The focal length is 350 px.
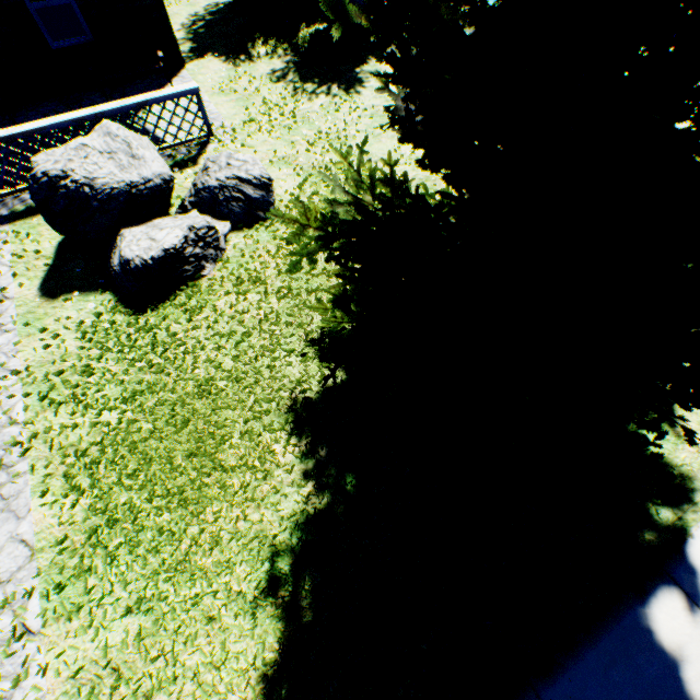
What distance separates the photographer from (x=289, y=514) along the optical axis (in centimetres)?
397

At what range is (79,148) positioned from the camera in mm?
5586

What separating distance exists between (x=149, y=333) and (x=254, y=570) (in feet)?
12.2

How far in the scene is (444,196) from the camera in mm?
3107

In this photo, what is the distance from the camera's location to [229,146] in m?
8.20

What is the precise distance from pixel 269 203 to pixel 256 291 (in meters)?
2.11

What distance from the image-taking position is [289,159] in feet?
25.7

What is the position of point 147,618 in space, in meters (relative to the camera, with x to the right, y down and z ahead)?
(-2.02, 2.68, 3.49)

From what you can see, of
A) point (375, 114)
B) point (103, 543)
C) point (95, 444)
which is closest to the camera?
point (103, 543)

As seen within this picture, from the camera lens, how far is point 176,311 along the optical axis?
5.58m

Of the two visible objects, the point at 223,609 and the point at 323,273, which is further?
the point at 323,273

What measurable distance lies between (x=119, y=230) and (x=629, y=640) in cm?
829

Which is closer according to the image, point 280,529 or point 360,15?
point 360,15

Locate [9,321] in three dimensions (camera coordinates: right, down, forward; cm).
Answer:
(-540, -46, 555)

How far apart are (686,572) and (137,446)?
243 inches

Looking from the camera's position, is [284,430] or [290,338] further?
[290,338]

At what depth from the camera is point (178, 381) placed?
15.9 feet

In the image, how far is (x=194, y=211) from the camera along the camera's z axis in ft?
20.1

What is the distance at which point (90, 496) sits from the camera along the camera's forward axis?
4.12 m

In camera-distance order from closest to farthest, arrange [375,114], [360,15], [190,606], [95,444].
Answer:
[360,15] → [190,606] → [95,444] → [375,114]

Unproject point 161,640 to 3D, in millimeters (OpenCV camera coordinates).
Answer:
(-1805, 2778, 3348)

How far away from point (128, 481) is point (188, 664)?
6.57ft

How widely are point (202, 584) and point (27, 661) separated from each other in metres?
1.66
